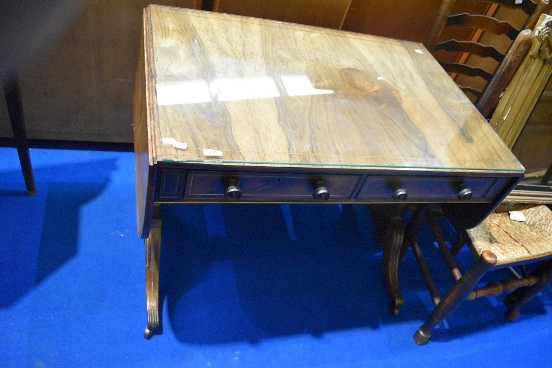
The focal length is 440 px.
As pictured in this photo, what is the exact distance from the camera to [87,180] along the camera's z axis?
2.13m

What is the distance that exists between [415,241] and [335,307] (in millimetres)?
549

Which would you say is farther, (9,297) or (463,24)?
(463,24)

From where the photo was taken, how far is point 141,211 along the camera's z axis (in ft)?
4.41

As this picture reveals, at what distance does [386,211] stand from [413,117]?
2.34 feet

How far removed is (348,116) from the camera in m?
1.53

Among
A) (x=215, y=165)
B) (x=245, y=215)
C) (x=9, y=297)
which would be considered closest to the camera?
(x=215, y=165)

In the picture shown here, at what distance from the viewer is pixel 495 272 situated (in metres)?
2.46

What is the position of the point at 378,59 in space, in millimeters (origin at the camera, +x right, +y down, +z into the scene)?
(442, -533, 1896)

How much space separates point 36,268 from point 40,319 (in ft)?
0.74

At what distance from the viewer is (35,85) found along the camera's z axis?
6.63 feet

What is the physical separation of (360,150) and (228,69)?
0.54 metres

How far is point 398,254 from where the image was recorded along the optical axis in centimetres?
215

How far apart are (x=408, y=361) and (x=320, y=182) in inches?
40.8

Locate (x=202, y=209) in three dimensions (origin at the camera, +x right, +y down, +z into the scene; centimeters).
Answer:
(-37, 13, 224)

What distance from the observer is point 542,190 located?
2.12 m

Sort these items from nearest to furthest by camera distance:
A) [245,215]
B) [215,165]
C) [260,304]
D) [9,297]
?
[215,165]
[9,297]
[260,304]
[245,215]

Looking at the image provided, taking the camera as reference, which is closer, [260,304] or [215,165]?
[215,165]

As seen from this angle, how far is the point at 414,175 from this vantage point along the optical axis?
56.3 inches

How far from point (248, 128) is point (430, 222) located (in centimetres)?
117

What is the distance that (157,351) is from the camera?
1641mm

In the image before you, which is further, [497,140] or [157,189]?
[497,140]

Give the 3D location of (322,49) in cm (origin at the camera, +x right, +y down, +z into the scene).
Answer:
(19, -56, 183)
